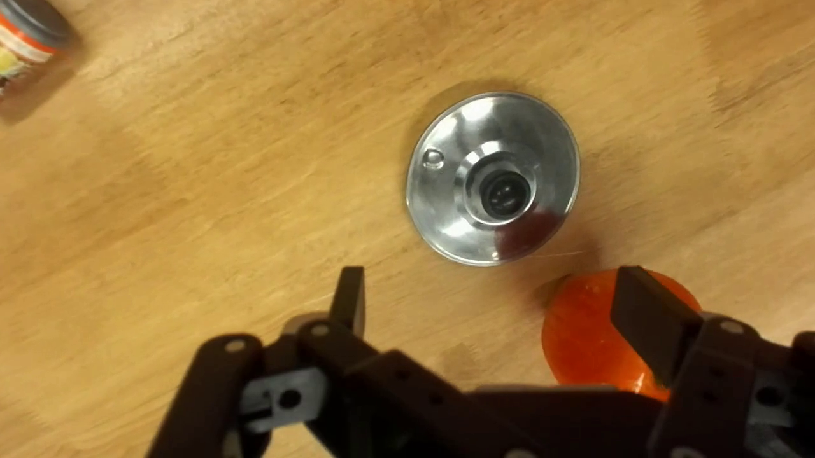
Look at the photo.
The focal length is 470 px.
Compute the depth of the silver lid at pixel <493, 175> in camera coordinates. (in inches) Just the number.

9.0

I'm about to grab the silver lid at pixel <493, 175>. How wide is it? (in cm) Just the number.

9.0

